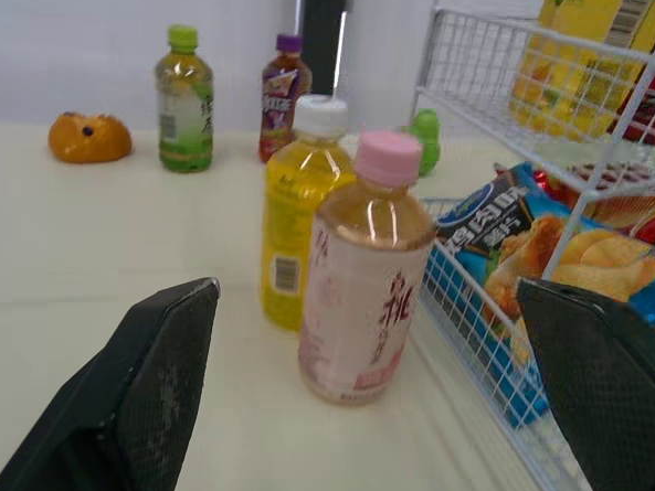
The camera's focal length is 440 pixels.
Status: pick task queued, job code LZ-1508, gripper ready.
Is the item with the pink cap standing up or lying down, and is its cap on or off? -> Standing up, cap on
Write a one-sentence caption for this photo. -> A gripper reaches toward drink bottles on a white table beside a wire basket of snacks.
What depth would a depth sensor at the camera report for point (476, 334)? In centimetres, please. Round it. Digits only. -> 28
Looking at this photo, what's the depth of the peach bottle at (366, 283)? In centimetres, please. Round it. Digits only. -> 21
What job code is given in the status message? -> The job code is LZ-1508.
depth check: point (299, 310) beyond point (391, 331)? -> Yes
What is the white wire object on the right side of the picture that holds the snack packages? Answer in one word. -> Basket
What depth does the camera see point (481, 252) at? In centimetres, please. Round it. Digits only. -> 29
